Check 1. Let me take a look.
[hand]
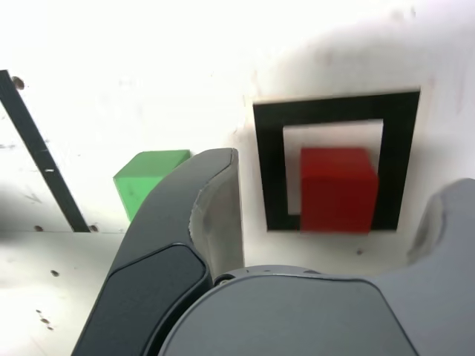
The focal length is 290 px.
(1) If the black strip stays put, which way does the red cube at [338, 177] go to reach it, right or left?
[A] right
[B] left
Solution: B
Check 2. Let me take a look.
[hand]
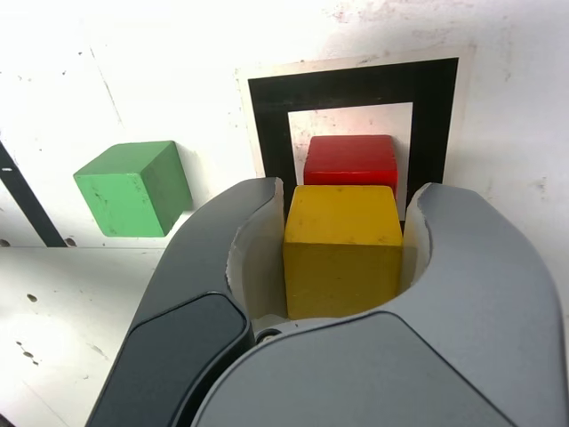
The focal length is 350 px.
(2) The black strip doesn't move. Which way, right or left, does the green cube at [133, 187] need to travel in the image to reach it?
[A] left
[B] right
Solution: A
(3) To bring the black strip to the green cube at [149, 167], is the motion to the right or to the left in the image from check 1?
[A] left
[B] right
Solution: B
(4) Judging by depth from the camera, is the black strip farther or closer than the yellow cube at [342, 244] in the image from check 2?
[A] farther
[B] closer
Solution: A
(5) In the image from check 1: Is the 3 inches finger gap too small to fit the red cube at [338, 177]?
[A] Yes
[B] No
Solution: B
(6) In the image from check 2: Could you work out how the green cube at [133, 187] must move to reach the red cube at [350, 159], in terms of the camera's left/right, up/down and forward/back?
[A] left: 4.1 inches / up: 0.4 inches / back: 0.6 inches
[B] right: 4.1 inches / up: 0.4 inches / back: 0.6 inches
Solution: B
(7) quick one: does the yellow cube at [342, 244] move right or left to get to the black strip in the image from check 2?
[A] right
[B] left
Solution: B
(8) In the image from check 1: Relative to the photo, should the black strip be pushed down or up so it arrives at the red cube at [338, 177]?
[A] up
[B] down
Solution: B
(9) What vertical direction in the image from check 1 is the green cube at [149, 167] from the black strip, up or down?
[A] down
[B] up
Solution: A
